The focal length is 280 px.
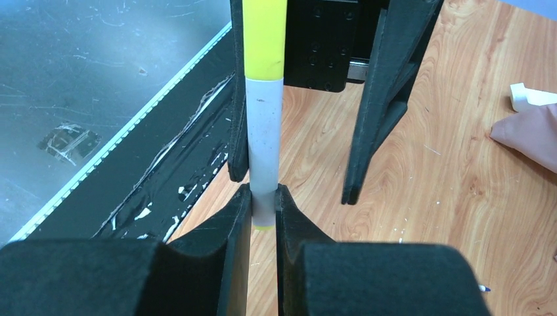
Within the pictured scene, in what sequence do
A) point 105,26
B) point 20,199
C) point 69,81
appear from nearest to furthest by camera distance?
point 20,199, point 69,81, point 105,26

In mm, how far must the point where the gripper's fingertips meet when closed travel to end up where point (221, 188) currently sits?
175

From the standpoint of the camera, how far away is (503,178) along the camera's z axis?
0.34 metres

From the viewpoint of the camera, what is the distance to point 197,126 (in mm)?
347

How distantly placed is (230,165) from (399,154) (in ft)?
0.96

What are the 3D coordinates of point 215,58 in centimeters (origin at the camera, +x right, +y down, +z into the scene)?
(-8.5, -13.8, 39.6)

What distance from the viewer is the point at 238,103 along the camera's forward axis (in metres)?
0.11

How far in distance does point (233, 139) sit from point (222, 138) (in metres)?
0.24

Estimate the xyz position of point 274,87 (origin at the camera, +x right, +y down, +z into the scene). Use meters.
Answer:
(0.000, -0.023, 0.094)

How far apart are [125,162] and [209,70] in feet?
0.54

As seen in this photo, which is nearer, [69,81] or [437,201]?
[437,201]

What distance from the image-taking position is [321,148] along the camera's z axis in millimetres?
347

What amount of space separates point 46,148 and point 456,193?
1.570 feet

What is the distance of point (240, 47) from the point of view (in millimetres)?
115

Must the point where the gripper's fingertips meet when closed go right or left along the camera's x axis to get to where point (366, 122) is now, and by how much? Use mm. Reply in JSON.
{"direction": "right", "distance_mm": 38}

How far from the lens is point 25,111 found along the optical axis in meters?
0.34

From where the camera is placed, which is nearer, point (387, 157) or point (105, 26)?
point (387, 157)

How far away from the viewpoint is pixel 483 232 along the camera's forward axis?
0.31 metres

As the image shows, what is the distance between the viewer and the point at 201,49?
15.96 inches

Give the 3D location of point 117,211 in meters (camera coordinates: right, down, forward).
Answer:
(-0.166, 0.058, 0.293)

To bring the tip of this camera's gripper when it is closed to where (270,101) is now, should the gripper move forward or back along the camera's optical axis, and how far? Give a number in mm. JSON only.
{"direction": "back", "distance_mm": 52}

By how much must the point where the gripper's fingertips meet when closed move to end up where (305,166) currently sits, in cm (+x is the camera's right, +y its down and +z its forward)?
(4.0, -0.7, 18.5)

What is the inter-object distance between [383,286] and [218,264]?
0.04 metres

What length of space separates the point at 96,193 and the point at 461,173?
0.42 m

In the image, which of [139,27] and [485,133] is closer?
[485,133]

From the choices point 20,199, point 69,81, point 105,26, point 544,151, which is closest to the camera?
point 20,199

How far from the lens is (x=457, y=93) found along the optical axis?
40.5 centimetres
